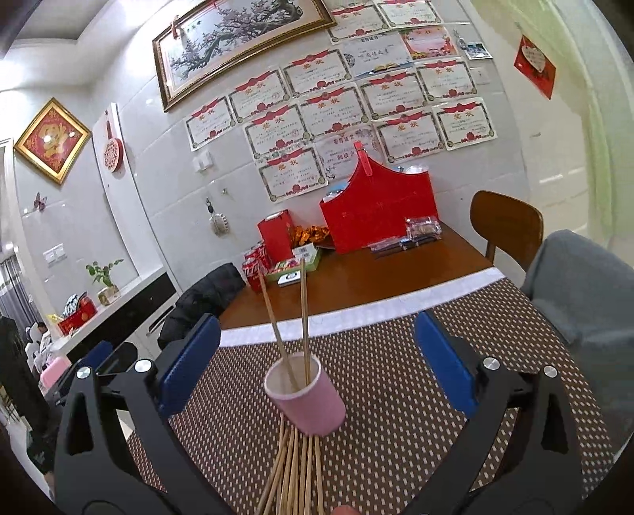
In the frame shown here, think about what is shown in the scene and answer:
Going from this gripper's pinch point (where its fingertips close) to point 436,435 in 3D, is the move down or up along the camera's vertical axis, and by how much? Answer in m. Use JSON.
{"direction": "down", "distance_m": 0.200}

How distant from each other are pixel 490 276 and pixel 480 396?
503 millimetres

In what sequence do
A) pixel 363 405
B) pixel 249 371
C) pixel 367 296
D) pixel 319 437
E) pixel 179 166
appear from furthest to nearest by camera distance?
pixel 179 166, pixel 367 296, pixel 249 371, pixel 363 405, pixel 319 437

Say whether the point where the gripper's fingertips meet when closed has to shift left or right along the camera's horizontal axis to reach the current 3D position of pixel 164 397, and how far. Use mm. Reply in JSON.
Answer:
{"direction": "left", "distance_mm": 53}

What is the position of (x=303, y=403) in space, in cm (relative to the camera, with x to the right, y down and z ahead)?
(-1.7, 18.9, 24.5)

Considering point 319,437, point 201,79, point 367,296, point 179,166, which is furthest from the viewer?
point 179,166

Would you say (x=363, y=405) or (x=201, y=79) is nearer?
(x=363, y=405)

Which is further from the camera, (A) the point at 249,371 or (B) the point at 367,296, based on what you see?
(B) the point at 367,296

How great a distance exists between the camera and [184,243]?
1245mm

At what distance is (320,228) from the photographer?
1.011 metres

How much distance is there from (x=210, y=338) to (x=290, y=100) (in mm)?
1049

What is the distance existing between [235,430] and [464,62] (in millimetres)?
1438

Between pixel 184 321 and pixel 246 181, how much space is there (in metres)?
0.674

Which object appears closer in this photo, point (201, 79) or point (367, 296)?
point (367, 296)

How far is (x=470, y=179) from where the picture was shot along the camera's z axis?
90.5cm

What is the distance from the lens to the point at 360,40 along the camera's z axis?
766mm

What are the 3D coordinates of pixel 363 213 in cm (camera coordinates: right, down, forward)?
(15.7, -10.7, 84.1)

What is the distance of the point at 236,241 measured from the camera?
1183mm

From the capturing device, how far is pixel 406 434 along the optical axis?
22.6 centimetres

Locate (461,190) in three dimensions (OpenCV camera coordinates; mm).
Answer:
(630, -238, 929)

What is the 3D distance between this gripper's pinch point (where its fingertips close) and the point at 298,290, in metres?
0.629

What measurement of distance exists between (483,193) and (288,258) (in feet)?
2.666

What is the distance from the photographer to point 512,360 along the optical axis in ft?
0.796

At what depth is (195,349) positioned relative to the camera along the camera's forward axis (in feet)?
0.280

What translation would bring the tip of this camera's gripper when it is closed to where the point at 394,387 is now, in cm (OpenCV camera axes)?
(11.3, 17.7, 17.9)

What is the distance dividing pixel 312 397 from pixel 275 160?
96.0cm

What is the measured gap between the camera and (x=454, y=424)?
0.208 meters
